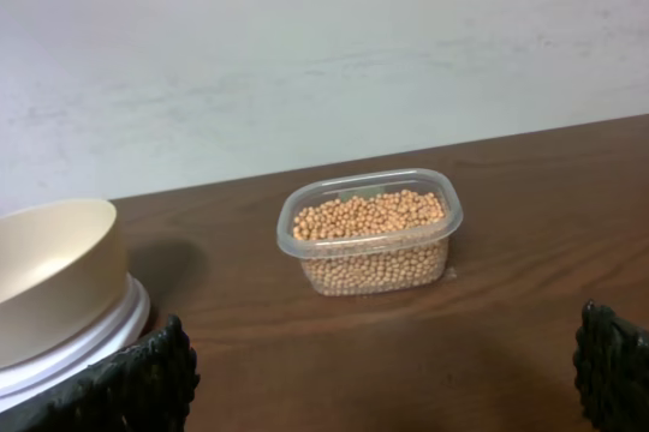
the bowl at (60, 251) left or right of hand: left
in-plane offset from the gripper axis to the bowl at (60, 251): 31 cm left / 12 cm down
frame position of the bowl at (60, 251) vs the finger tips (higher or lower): higher
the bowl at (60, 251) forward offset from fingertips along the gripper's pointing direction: 25 cm
